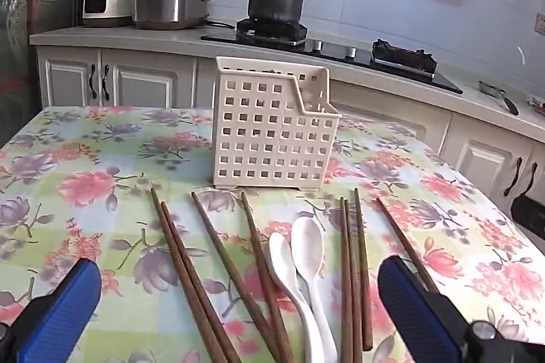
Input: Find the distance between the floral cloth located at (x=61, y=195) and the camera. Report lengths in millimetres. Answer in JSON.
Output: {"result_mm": 367}
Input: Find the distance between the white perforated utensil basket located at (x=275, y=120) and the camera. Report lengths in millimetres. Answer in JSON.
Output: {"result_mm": 380}
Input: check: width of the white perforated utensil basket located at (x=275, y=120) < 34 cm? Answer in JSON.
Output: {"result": true}
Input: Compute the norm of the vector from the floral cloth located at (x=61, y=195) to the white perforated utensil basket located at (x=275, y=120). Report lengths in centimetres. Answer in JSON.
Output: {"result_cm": 27.2}
